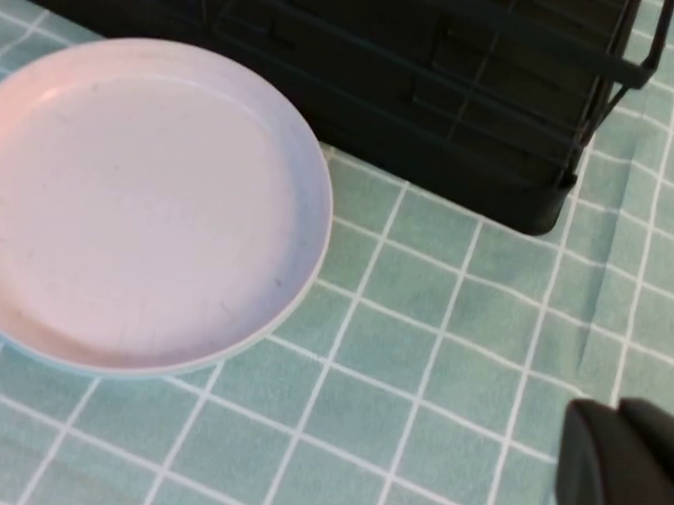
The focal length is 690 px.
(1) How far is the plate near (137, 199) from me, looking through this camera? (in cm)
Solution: About 37.3 cm
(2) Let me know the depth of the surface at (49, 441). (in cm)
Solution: About 32.1 cm
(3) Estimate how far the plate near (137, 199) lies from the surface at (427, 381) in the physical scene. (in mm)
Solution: About 184 mm
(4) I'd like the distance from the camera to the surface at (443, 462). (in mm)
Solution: About 347 mm
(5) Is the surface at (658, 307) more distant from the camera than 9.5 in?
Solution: Yes
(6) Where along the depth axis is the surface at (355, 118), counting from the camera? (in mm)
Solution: About 404 mm
